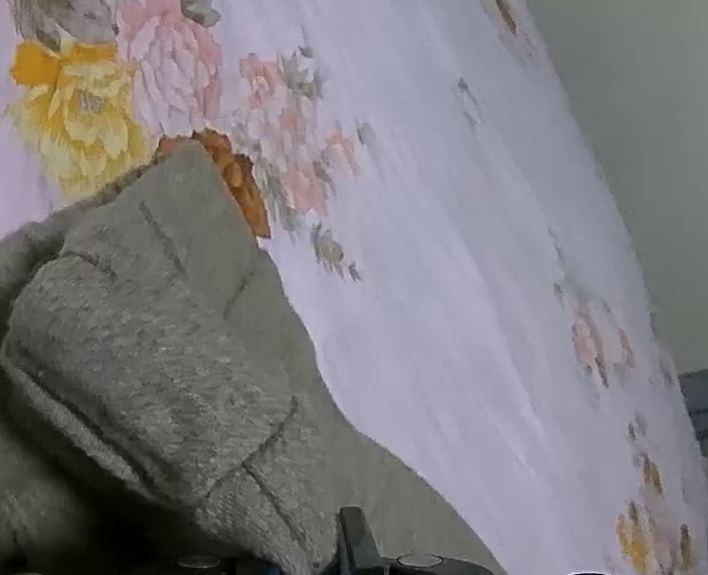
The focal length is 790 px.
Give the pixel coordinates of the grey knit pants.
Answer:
(149,369)

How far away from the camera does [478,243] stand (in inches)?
20.24

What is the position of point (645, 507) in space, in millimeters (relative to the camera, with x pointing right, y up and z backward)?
(308, -226, -764)

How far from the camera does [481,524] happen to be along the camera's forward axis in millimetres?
390

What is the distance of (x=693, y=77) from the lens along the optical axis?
1488 mm

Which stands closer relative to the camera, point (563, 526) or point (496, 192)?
point (563, 526)

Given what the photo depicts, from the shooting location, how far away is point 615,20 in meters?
1.47

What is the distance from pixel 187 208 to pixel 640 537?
2.146 feet

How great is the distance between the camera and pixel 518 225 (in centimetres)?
61.5

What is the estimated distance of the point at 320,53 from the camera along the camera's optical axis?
0.40m

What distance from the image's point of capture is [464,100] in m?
0.60

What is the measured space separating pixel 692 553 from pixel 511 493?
2.476 ft

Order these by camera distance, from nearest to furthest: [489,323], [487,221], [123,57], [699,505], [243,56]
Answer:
1. [123,57]
2. [243,56]
3. [489,323]
4. [487,221]
5. [699,505]

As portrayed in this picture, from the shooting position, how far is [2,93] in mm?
205

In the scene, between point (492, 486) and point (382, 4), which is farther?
point (382, 4)

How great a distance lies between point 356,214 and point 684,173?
1.41m

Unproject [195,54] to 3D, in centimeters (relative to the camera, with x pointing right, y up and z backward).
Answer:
(-6.3, 9.5, -30.3)

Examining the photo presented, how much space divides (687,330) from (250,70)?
1.64m
